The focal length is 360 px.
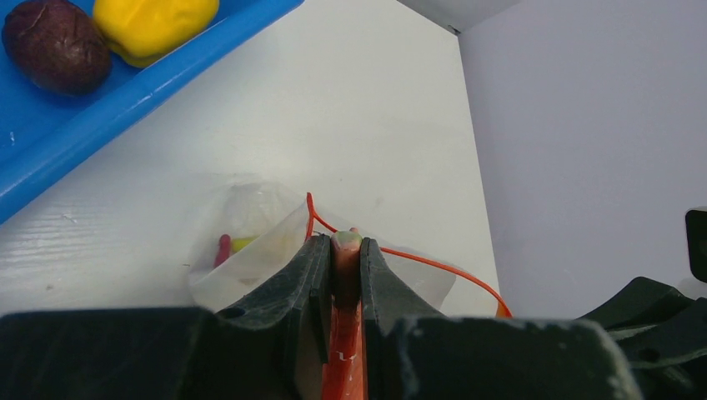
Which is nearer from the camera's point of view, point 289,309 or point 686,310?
point 289,309

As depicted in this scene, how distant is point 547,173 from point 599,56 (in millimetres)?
219

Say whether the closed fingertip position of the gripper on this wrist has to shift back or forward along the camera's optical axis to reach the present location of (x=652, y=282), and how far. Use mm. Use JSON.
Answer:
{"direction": "forward", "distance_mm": 37}

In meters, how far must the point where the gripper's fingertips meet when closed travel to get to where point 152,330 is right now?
0.118

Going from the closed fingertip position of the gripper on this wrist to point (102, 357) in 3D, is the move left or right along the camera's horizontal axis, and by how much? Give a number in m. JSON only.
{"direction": "left", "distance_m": 0.018}

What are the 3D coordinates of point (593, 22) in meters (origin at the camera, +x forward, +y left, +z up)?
(0.633, -0.416, 0.323)

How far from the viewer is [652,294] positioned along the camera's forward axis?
0.180 metres

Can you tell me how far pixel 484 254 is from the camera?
704 millimetres

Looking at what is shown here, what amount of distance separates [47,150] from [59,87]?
0.112 metres

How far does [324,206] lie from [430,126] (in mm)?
295

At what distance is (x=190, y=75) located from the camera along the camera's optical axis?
0.691 ft

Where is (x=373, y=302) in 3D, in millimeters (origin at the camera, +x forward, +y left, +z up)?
(80, -3, -22)

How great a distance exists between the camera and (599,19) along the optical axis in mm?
627

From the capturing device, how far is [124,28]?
0.261 m

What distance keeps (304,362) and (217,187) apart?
0.294 meters

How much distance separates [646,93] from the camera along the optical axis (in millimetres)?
586

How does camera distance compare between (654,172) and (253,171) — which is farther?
(654,172)

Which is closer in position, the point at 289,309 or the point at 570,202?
the point at 289,309

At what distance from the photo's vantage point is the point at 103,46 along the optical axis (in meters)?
0.247

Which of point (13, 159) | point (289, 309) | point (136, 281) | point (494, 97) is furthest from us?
point (494, 97)

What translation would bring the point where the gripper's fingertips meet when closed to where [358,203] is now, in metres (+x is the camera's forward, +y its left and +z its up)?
(0.324, -0.004, 0.017)

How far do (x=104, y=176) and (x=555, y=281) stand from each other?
2.401ft

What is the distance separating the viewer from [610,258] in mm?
633

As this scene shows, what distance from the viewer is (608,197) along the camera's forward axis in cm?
63.0

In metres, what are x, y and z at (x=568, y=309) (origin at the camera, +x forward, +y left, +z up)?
(0.682, -0.399, -0.200)

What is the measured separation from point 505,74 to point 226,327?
2.674 feet

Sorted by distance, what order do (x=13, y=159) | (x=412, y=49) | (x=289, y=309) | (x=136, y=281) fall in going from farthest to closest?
(x=412, y=49) → (x=136, y=281) → (x=13, y=159) → (x=289, y=309)
